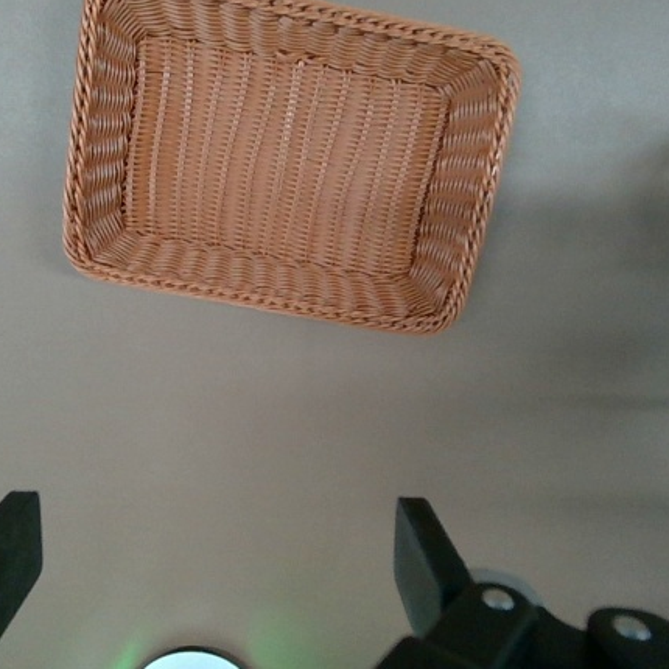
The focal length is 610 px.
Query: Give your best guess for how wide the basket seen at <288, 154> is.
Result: ~341 millimeters
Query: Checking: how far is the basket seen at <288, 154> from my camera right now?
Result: ~543 millimeters
